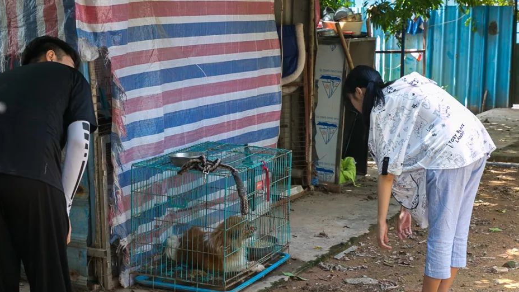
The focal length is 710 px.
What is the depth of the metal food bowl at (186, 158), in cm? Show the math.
Edge pixels: (169, 156), (203, 154)
True size ≈ 25.4 cm
Size in the image = √((203 − 169)² + (156 − 154)²) = 34 px
Depth = focal length × true size / size in the image = 710 × 25.4 / 34 = 530.4 cm
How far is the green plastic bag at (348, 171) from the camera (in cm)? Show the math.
Edge pixels: (348, 156), (347, 183)
True size ≈ 32.1 cm
Size in the image = √((348 − 347)² + (183 − 156)²) = 27 px
Depth = focal length × true size / size in the image = 710 × 32.1 / 27 = 844.1 cm
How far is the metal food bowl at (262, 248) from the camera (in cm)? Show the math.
Edge pixels: (247, 255), (277, 239)
True size ≈ 28.3 cm
Size in the image = √((277 − 247)² + (255 − 239)²) = 34 px
Depth = focal length × true size / size in the image = 710 × 28.3 / 34 = 591.0 cm
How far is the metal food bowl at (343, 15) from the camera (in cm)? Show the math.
Edge pixels: (333, 19), (352, 10)
True size ≈ 24.9 cm
Size in the image = √((352 − 333)² + (19 − 10)²) = 21 px
Depth = focal length × true size / size in the image = 710 × 24.9 / 21 = 841.9 cm
